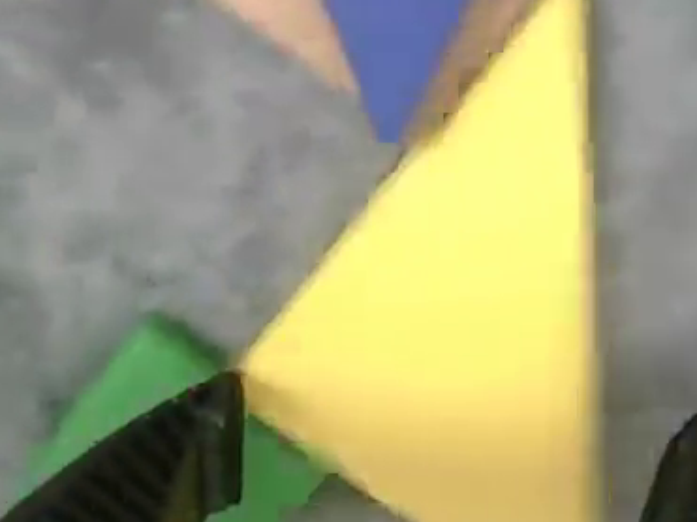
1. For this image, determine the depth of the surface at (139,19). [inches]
4.1 inches
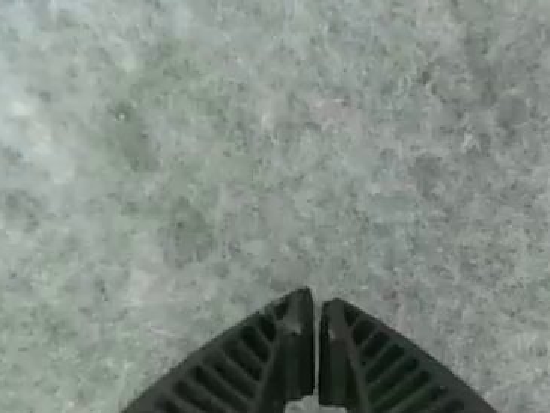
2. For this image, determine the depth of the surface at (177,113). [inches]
5.2 inches
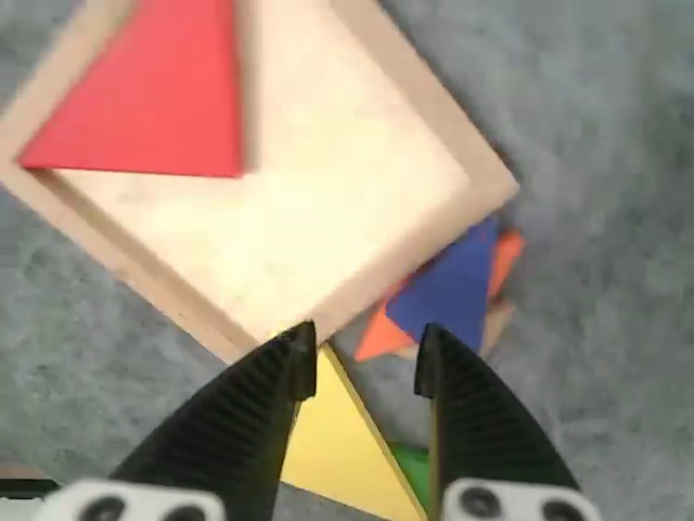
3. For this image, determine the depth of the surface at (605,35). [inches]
6.1 inches
